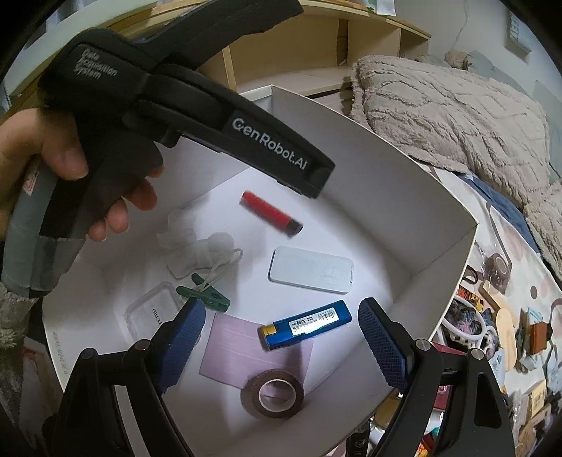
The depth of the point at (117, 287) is 204 millimetres.
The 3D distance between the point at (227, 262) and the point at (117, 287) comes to 151 millimetres.
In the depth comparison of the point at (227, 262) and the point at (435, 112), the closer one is the point at (227, 262).
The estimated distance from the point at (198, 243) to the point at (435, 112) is 460 millimetres.
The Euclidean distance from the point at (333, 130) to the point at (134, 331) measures 296 millimetres.
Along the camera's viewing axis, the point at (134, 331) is 180 millimetres out.
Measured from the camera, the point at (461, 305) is 164 millimetres away.
